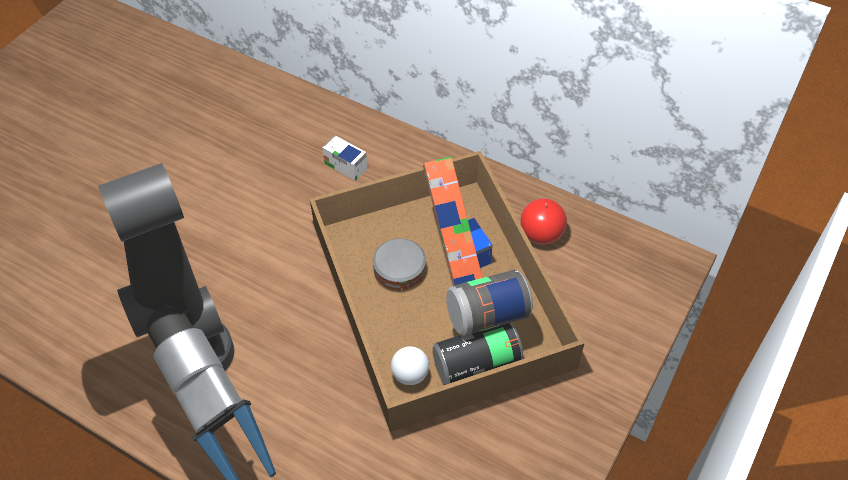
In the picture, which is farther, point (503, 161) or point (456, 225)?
point (503, 161)

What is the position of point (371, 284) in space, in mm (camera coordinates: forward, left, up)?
(1491, 85, -72)

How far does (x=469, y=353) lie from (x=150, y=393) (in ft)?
1.575

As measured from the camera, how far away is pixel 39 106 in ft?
5.724

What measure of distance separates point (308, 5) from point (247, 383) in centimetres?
70.0

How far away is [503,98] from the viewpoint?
157.7 centimetres

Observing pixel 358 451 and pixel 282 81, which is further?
pixel 282 81

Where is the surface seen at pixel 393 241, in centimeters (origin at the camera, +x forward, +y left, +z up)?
(149.8, 4.9, -0.2)

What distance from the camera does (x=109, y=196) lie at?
1.081 m

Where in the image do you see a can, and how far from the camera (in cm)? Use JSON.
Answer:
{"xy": [477, 352], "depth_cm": 134.2}

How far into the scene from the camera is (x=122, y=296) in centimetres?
125.0

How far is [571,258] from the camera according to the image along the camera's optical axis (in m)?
1.521

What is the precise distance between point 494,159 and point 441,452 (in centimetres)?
60.4

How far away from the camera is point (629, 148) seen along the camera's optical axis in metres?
1.504

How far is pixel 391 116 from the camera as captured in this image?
1.779 metres

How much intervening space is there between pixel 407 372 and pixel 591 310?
322 millimetres

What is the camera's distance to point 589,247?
1.534 meters

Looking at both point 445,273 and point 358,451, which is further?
point 445,273
